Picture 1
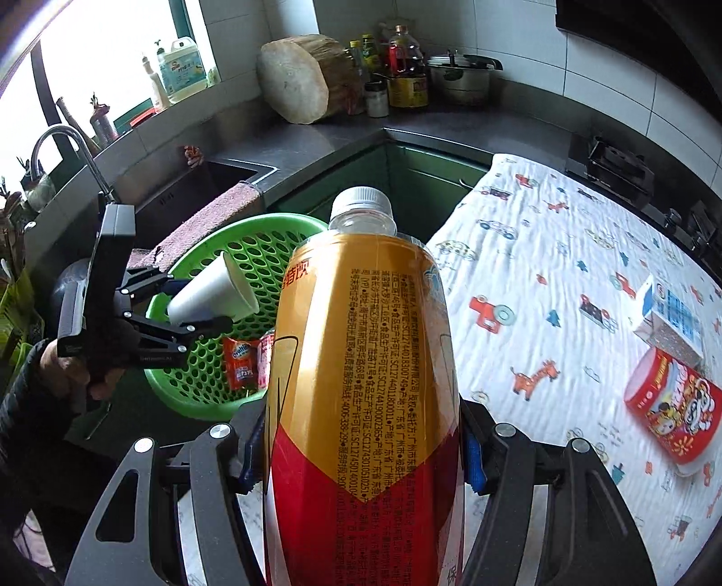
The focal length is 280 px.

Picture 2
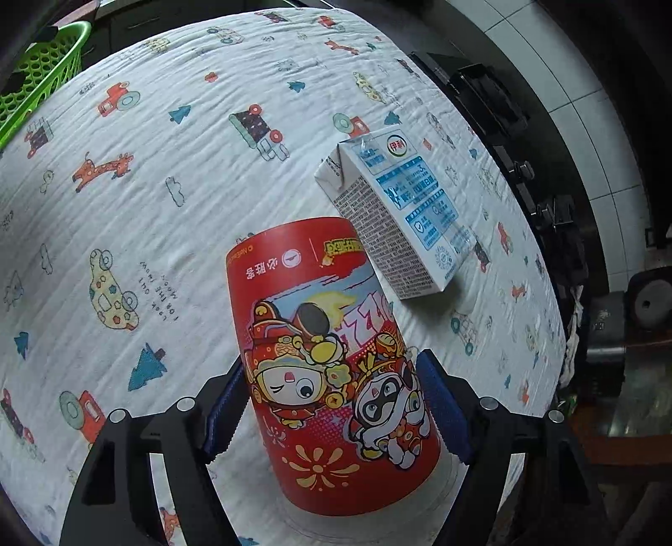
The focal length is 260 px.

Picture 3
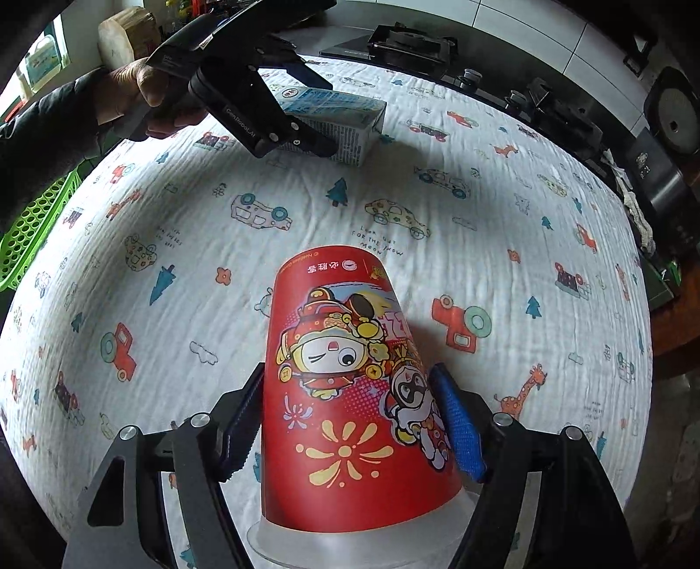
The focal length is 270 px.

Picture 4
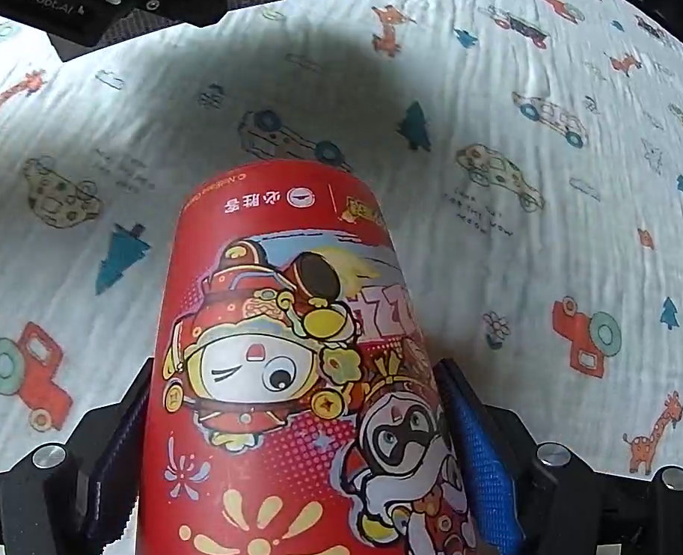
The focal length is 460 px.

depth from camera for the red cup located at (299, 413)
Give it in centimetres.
about 7.5 cm
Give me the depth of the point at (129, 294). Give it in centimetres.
about 16.4 cm
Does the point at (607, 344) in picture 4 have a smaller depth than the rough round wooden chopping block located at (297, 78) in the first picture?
yes
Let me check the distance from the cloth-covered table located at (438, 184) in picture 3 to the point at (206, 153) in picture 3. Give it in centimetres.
about 22.6 cm
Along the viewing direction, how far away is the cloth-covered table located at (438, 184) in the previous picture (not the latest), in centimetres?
about 21.2 cm
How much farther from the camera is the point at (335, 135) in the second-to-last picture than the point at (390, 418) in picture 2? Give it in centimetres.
11.3 cm
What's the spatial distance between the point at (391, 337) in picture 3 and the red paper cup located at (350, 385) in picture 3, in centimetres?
about 2.3 cm
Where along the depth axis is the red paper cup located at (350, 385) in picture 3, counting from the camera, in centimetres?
about 7.5 cm
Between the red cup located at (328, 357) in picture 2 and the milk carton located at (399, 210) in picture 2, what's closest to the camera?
the red cup
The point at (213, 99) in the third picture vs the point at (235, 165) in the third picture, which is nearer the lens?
the point at (213, 99) in the third picture
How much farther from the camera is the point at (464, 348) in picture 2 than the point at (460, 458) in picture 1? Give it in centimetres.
13.8 cm
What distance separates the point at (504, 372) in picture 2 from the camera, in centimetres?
about 24.1 cm
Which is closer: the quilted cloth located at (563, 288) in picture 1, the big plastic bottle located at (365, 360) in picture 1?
the big plastic bottle
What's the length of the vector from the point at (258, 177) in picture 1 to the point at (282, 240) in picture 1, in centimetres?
about 23.6 cm
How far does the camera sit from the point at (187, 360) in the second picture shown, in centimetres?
about 11.7 cm
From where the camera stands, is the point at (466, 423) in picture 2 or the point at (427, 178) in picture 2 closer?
the point at (466, 423) in picture 2
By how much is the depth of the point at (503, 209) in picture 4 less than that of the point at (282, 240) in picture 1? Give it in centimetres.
15.4 cm
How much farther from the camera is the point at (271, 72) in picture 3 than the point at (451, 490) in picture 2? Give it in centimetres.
12.3 cm
